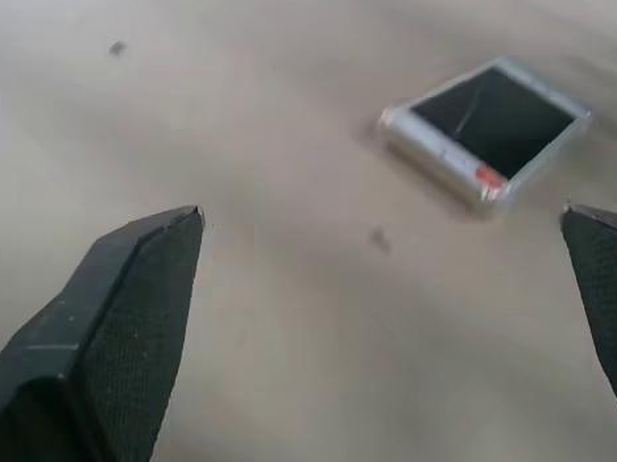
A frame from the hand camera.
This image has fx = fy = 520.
the depth at pixel <603, 223>?
a. 1.0in
b. 3.3in
c. 1.8in
Answer:
b
Farther one, pixel <502, 170> or pixel <99, 241>?
a. pixel <99, 241>
b. pixel <502, 170>
Answer:
b
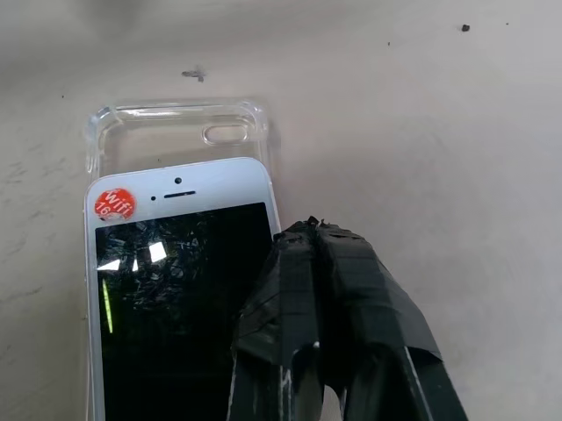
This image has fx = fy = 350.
the depth at the white smartphone at <176, 289>?
a. 7.0in
b. 13.0in
c. 3.8in
d. 23.9in
Answer:
c
Farther one, pixel <277, 77> or pixel <309, 237>?
a. pixel <277, 77>
b. pixel <309, 237>
Answer:
a
